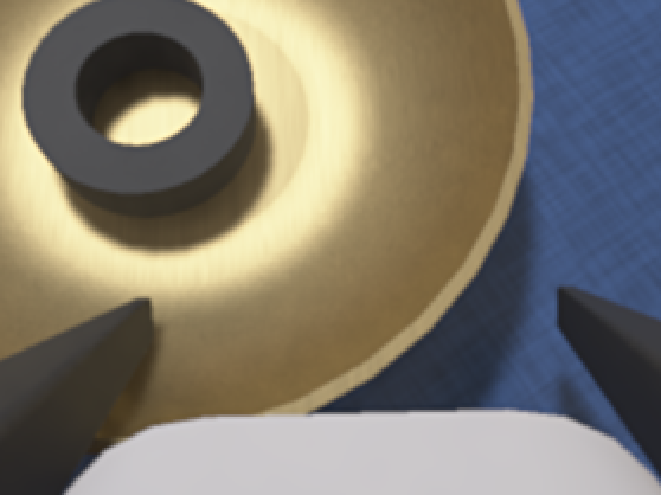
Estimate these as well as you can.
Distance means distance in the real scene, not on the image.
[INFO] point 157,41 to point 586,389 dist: 6 in
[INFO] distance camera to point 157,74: 8 in
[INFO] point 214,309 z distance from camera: 7 in
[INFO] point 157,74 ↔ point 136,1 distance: 1 in
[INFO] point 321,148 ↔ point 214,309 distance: 2 in
